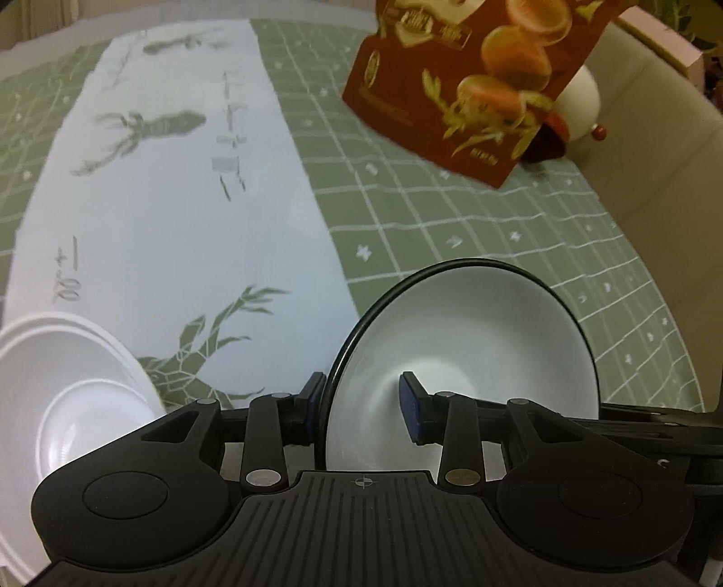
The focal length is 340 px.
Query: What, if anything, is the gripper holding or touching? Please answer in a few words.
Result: A white bowl with a black rim
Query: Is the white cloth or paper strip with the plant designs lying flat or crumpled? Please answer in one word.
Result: Flat
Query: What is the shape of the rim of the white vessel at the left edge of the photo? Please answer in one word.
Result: Round
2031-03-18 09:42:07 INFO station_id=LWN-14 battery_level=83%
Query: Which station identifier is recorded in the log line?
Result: The recorded station identifier is LWN-14.
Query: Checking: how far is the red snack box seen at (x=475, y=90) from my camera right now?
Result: about 12.4in
